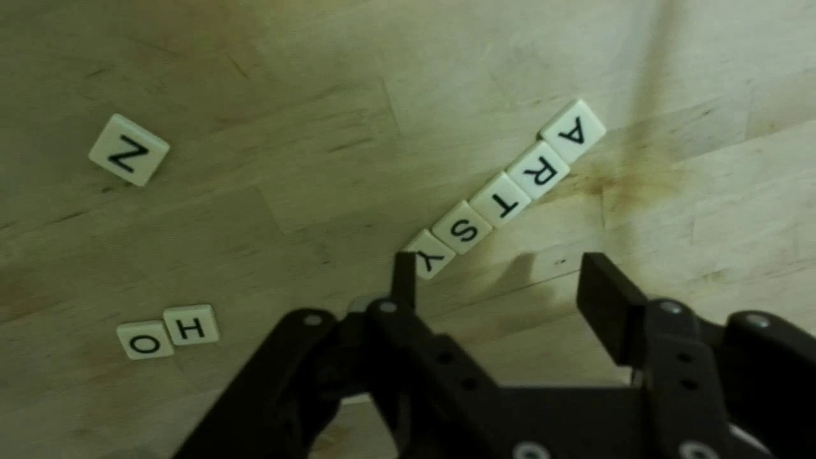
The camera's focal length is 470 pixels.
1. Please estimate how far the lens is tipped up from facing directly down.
33 deg
